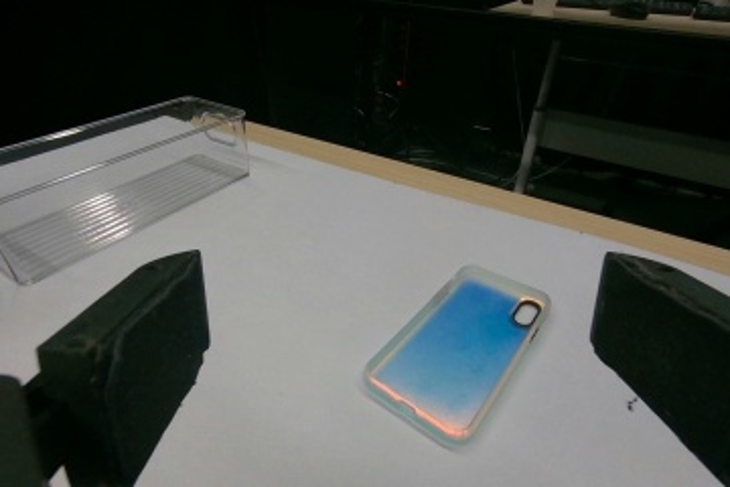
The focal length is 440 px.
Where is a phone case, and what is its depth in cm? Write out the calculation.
Pixel: (459, 352)
Edge pixels: (414, 316), (507, 378)
Span in the image = √((507 − 414)² + (378 − 316)²) = 112 px
Real span ≈ 7.5 cm
Depth = focal length × real span / span in the image = 440 × 7.5 / 112 = 29.5 cm
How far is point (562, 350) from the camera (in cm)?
29.9
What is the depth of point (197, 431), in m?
0.245
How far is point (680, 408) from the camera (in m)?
0.071
